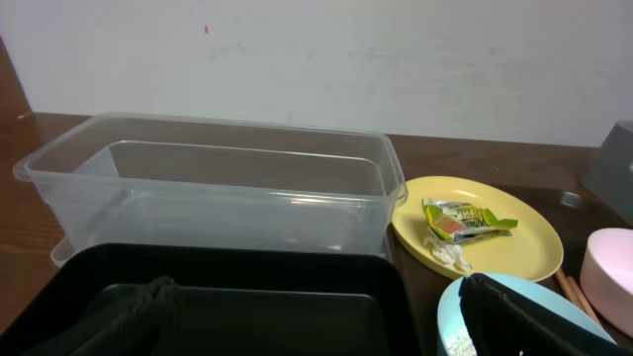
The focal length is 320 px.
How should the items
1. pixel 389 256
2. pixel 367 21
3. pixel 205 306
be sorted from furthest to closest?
1. pixel 367 21
2. pixel 389 256
3. pixel 205 306

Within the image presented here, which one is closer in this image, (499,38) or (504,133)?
(499,38)

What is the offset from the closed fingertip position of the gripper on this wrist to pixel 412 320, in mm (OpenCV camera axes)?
(66, 64, 125)

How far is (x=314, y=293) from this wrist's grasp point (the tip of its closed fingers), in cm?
20.5

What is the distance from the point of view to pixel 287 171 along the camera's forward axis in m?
0.386

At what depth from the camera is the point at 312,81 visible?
0.569 metres

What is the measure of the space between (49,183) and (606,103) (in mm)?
824

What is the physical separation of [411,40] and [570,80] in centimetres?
29.7

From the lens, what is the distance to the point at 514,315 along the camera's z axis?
0.225ft

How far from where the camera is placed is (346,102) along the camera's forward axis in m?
0.587

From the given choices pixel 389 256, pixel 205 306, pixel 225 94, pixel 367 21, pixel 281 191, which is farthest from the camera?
pixel 225 94

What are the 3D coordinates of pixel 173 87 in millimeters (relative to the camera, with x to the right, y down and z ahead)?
(-262, -164, 576)

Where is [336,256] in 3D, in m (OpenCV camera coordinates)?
(0.016, 0.067, 0.277)

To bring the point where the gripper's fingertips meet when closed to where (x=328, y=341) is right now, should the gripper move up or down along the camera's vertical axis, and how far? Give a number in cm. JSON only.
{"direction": "down", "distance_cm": 9.4}

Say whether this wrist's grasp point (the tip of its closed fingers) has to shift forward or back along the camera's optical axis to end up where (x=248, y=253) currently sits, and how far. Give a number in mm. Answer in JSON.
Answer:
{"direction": "forward", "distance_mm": 178}

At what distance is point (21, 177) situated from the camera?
25.0cm

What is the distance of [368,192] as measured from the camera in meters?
0.379

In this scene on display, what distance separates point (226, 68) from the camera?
1.831ft

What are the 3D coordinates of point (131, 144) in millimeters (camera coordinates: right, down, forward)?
(-214, -39, 364)

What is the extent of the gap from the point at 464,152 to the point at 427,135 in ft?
0.265

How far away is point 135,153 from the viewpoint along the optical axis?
1.214ft

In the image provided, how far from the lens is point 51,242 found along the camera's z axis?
0.326m

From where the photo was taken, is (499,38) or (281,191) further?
(499,38)

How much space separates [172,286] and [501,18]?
613 mm

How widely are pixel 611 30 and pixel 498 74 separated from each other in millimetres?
180

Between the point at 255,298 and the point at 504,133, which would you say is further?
the point at 504,133

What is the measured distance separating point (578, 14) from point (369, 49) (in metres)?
0.335
